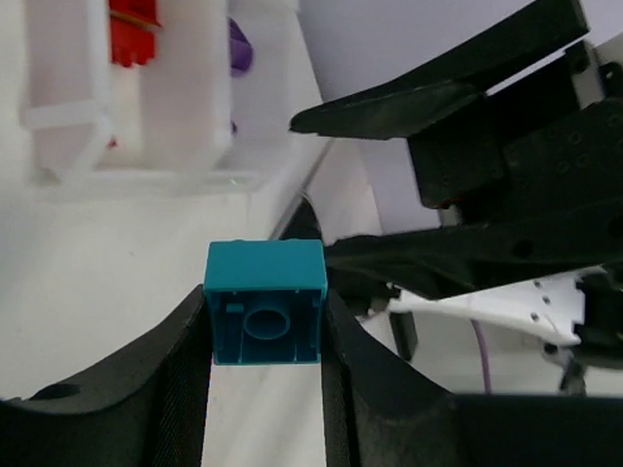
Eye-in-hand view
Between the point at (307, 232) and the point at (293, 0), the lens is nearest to the point at (293, 0).
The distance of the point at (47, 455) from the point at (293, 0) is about 20 inches.
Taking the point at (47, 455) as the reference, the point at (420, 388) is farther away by 2 inches.
